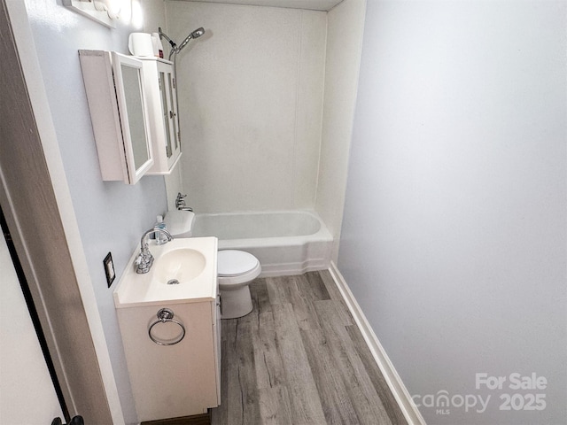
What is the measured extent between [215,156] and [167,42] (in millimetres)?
999

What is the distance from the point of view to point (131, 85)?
1.24 meters

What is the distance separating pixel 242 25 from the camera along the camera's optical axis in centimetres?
267

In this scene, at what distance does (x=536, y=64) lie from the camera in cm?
94

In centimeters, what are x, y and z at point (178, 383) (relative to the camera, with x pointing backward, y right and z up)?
(-151, -50, -81)

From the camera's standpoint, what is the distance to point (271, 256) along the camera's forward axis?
2.78 m

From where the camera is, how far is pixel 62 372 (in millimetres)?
1024

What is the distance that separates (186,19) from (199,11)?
13cm

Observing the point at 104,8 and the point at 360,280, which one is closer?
the point at 104,8

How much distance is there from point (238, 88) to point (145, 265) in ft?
6.29

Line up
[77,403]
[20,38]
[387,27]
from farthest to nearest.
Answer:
1. [387,27]
2. [77,403]
3. [20,38]

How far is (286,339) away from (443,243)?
125 cm

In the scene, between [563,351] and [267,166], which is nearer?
[563,351]

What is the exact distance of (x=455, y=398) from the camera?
133 cm

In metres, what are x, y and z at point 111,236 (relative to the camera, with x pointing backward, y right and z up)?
(-1.28, -0.69, -0.10)

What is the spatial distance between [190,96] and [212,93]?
0.20 metres

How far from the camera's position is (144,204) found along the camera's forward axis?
1821 millimetres

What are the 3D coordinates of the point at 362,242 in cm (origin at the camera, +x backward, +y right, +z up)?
(-220, 55, -20)

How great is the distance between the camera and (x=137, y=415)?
60.5 inches

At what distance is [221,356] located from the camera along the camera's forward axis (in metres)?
2.01

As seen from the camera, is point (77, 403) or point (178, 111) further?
point (178, 111)

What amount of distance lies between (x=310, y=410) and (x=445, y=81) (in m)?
1.72

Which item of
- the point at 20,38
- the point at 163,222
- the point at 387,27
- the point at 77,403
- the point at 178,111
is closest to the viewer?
the point at 20,38
